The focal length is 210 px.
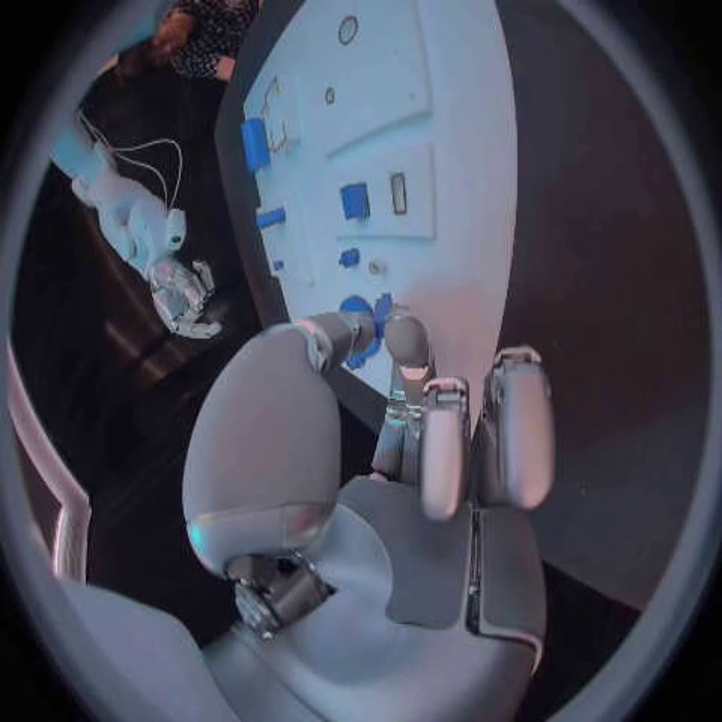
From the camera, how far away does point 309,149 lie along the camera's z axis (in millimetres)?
167

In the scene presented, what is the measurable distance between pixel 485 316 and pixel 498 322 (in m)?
0.010

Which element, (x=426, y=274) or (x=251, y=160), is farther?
(x=251, y=160)

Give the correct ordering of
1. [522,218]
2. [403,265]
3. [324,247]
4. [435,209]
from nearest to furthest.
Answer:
[522,218] < [435,209] < [403,265] < [324,247]

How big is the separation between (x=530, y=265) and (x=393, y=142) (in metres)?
0.112

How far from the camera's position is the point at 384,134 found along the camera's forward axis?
4.44 inches

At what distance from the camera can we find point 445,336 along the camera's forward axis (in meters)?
0.162

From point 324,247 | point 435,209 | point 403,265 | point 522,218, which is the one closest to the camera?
point 522,218

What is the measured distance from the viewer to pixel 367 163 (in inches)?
5.14

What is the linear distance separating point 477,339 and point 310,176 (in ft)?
0.695

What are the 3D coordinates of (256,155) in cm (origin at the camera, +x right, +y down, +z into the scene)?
(-15.2, -23.3, 20.9)

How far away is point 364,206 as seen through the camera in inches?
5.74

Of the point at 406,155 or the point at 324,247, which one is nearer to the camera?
the point at 406,155

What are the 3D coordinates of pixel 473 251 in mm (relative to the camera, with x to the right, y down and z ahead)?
(71, -56, 113)

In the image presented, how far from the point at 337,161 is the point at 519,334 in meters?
0.189

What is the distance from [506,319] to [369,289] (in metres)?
0.133

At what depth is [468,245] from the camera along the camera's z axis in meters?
0.114

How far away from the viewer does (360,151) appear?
13.2 cm

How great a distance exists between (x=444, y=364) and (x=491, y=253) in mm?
92

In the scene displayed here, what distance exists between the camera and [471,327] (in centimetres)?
13.9

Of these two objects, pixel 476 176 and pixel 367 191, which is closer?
pixel 476 176

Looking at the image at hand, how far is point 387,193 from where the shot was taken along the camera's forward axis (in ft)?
0.433

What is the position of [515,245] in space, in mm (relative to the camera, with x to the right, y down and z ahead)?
(90, -54, 93)
